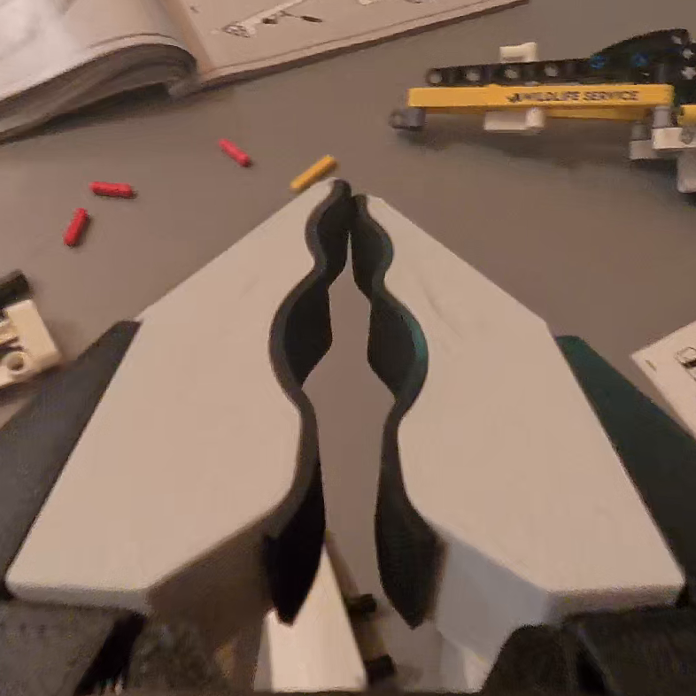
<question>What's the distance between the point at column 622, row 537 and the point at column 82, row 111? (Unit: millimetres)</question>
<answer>292 mm.</answer>
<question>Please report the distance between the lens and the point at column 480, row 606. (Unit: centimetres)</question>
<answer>7.3 cm.</answer>
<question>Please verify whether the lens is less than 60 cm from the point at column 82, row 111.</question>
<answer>Yep.</answer>
